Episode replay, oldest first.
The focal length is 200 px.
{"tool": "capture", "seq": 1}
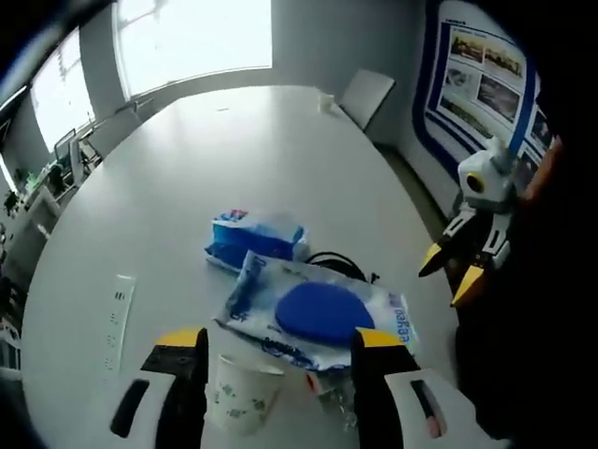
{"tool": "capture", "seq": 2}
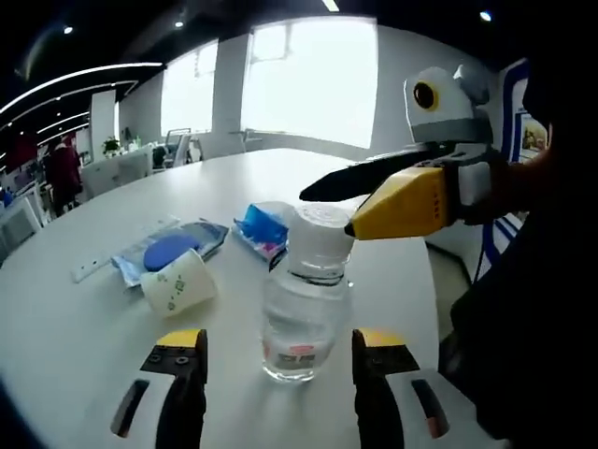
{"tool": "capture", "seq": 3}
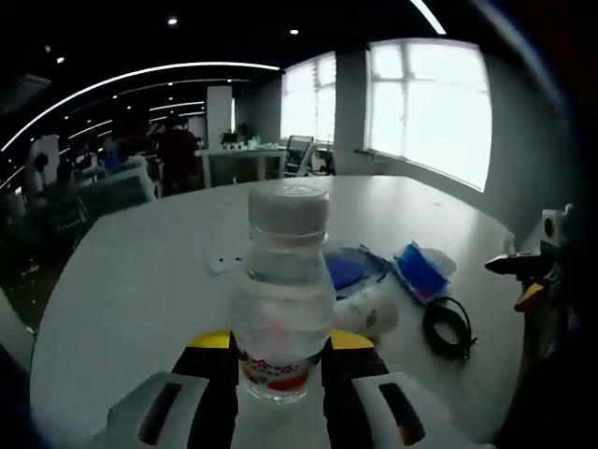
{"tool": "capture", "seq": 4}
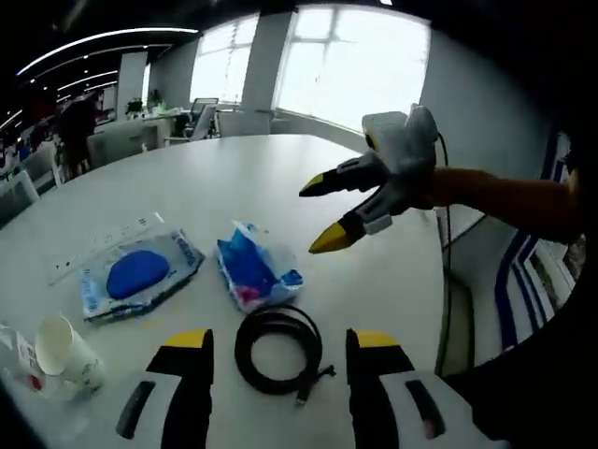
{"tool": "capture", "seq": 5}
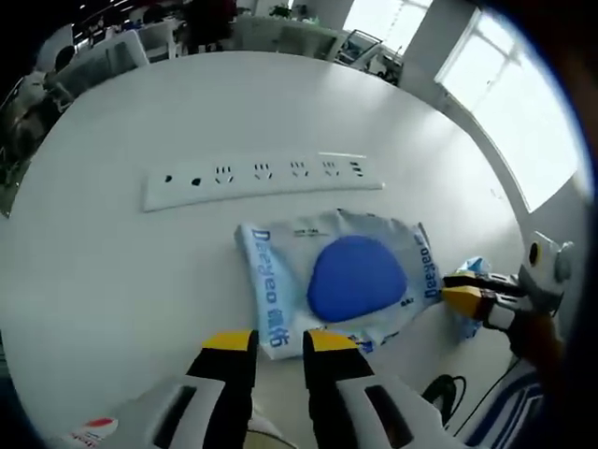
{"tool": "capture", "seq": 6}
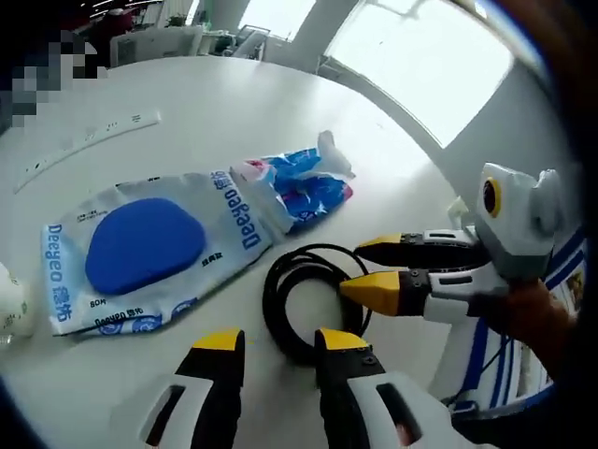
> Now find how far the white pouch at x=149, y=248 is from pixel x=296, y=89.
52.8 centimetres
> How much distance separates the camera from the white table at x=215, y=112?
26.3 centimetres
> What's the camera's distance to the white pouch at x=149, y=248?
13.5 centimetres
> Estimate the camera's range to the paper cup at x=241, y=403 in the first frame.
14.5 centimetres
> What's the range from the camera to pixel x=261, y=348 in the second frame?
20.5 centimetres
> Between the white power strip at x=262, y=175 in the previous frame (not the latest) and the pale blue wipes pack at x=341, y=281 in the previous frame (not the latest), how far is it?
13.1 centimetres
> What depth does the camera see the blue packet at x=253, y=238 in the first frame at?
29.8 centimetres
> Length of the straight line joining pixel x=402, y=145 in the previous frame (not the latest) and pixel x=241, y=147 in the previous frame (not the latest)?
26.9 centimetres
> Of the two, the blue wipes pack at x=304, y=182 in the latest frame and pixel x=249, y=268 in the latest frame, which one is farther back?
the blue wipes pack at x=304, y=182 in the latest frame
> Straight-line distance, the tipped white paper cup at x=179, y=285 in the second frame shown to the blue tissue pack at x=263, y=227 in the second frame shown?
21.5 centimetres
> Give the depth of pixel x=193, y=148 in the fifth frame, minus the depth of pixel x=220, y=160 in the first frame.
-29.4 centimetres
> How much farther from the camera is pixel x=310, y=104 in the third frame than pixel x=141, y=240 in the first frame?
284.9 centimetres
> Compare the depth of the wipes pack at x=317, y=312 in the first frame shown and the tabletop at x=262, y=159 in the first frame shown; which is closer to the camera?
the wipes pack
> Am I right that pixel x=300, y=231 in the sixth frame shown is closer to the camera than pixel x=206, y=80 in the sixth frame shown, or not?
yes
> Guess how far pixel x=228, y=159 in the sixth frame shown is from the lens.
22.1 centimetres
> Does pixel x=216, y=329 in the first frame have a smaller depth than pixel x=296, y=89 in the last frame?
yes
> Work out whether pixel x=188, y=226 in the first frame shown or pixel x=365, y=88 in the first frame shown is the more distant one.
pixel x=365, y=88 in the first frame shown
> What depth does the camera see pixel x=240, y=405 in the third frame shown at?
15.7 centimetres
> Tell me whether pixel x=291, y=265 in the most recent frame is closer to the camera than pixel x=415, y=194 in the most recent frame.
yes
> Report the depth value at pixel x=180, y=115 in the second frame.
294.3 centimetres
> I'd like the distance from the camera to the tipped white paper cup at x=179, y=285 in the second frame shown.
20.5 centimetres
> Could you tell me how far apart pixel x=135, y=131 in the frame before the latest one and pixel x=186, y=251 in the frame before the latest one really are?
22.9 centimetres
